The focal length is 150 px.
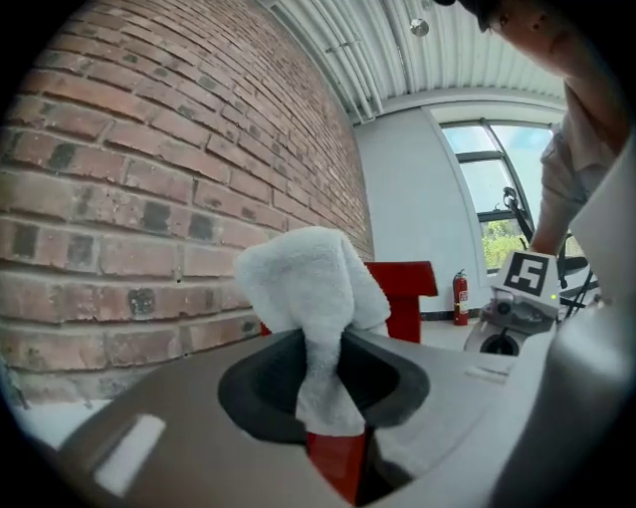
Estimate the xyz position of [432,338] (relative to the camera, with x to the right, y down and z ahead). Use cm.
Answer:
(84.7, 62.9, 88.0)

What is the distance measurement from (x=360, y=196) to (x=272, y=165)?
112.3 centimetres

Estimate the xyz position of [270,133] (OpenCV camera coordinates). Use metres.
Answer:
(-0.145, -0.373, 0.384)

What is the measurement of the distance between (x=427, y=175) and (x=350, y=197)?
1195 mm

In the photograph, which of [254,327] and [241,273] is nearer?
[241,273]

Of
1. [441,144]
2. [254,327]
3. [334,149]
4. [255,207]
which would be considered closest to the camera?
[254,327]

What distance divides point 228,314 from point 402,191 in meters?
1.902

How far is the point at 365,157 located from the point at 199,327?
89.59 inches

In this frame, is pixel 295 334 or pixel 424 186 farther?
pixel 424 186

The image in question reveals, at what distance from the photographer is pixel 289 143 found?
0.468m

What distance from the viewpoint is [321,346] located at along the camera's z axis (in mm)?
86

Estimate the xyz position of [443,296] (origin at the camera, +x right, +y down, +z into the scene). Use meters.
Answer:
(1.217, 0.414, 1.199)

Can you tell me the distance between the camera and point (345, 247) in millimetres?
95

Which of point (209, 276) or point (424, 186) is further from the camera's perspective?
point (424, 186)

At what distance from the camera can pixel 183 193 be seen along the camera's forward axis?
19.3 cm

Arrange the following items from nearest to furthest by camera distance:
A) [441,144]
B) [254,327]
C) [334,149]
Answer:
[254,327] < [334,149] < [441,144]

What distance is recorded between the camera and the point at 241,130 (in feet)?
0.961

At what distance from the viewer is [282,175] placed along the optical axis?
42.2cm

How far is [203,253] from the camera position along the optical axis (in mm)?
220

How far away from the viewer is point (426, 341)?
33.83 inches

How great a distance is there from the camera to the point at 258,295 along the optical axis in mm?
95

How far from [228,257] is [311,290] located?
237mm

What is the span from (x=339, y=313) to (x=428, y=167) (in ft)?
6.906
